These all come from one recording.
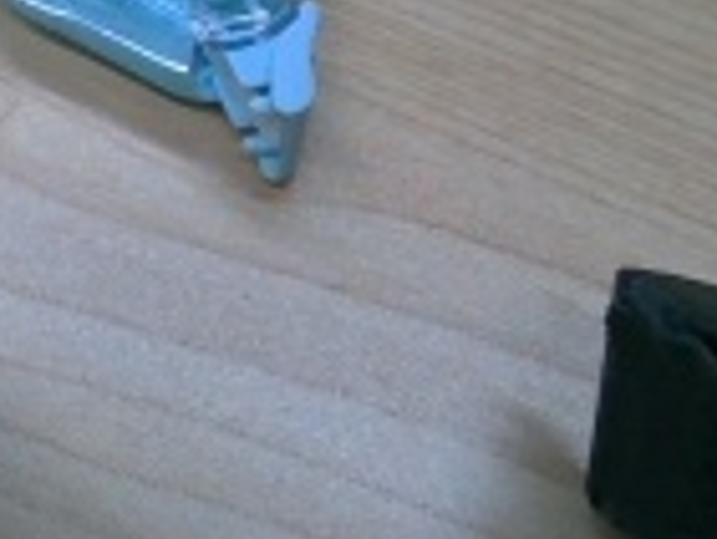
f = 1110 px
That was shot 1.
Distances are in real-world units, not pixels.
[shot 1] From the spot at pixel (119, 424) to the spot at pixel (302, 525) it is 20 mm.
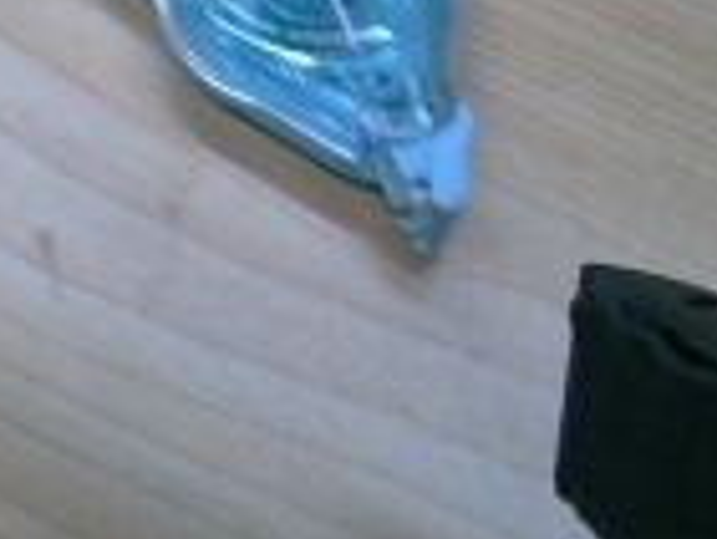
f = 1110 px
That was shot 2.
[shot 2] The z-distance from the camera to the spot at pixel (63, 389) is 132 mm.
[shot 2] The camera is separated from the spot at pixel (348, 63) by 147 mm.
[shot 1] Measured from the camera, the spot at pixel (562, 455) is 115 mm away.
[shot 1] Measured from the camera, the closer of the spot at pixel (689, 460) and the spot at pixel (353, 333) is the spot at pixel (689, 460).
